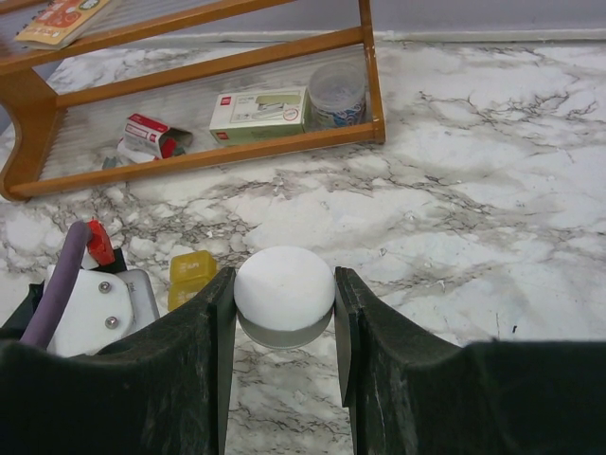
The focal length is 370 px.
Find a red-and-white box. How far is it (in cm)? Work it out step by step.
Location: (148, 135)
Opposite edges: (125, 128), (184, 148)
Span in pixels = √((184 − 125)² + (148 − 128)²) = 62 px
Physical span ≈ 7.4 cm
Depth = focal length × physical span ÷ span in pixels = 370 × 7.4 ÷ 62 = 44.2 cm
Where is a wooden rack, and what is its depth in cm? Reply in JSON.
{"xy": [34, 106], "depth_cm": 52.8}
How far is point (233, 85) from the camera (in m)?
0.509
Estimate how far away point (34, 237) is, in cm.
46.7
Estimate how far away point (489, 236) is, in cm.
32.8
